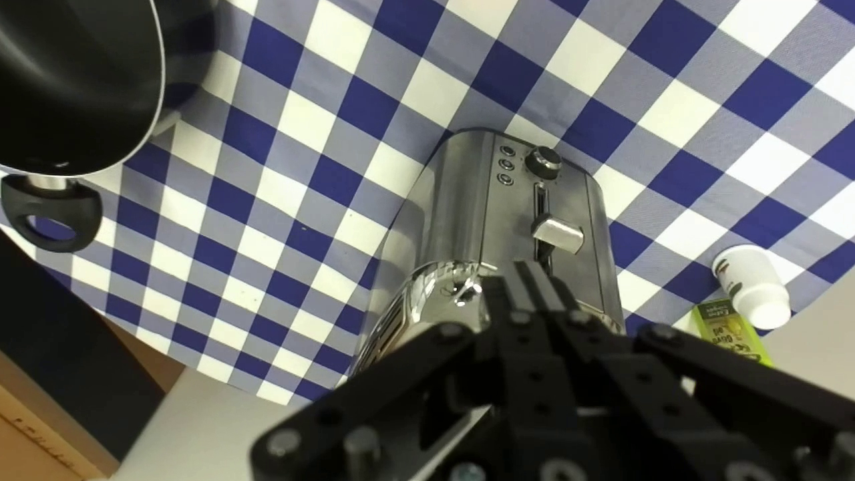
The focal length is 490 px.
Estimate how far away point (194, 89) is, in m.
0.406
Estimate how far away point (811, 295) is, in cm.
46.0
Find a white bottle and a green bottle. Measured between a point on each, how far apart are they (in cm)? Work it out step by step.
White bottle: at (751, 284), depth: about 41.1 cm
Green bottle: at (729, 328), depth: about 45.2 cm
Difference across the image: about 4.5 cm
Depth difference = 45.2 - 41.1 = 4.1 cm
Total distance = sqrt(difference across the image^2 + depth difference^2) = sqrt(4.5^2 + 4.1^2) = 6.1 cm
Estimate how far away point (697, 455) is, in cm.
7.6
